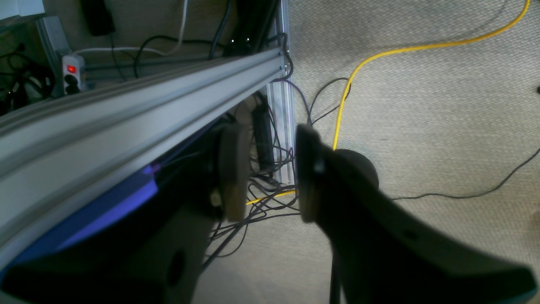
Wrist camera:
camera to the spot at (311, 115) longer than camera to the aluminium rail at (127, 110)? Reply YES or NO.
YES
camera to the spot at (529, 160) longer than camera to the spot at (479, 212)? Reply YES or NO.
NO
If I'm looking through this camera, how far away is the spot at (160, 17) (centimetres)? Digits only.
73.6
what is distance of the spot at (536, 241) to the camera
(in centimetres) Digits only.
70.2
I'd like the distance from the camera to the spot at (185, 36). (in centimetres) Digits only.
74.2
